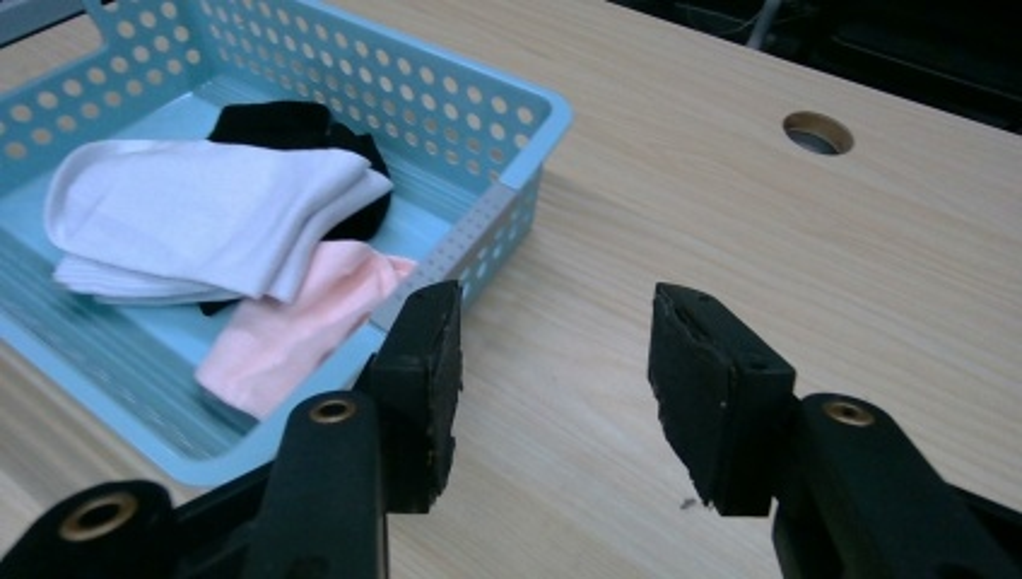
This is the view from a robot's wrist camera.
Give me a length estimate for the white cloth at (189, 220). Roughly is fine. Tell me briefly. It comes to about 139mm.
